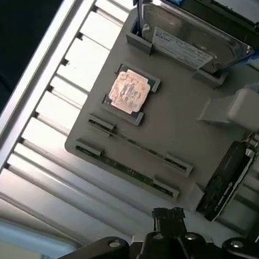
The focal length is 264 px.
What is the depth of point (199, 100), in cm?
34.5
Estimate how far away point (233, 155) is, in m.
0.299
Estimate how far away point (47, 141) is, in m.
0.351
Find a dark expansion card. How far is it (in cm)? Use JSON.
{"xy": [232, 171], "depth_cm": 28.2}
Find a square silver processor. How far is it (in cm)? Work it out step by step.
Position in the image: (129, 91)
Endpoints: (120, 110), (138, 73)
Size in the image = sqrt((138 - 120)**2 + (110 - 73)**2) = 41 px
Physical size ~ 5.1 cm
Depth = focal length * physical size / size in the image = 264 * 5.1 / 41 = 32.8 cm
